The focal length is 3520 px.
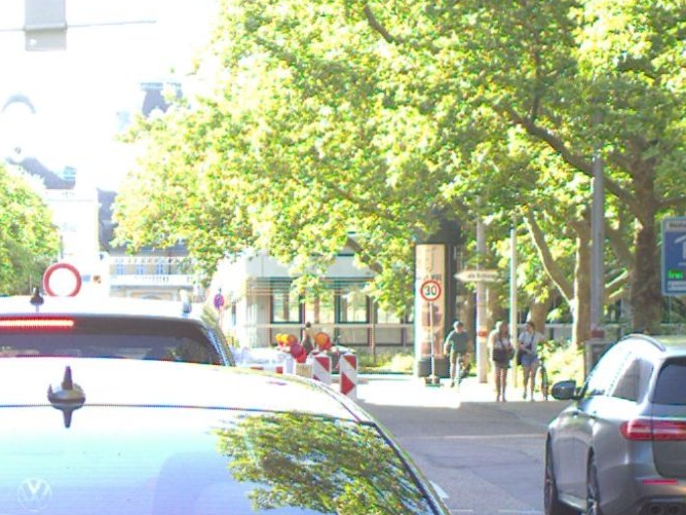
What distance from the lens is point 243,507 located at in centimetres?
654

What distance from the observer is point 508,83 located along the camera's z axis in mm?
69466

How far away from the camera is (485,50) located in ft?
218

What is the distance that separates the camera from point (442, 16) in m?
68.3

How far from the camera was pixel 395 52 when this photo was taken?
73039 mm

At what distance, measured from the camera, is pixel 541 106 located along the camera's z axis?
76010 millimetres

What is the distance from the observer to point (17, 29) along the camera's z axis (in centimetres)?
4778

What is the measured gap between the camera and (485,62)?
71.3 m

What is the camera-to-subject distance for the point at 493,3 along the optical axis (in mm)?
66981
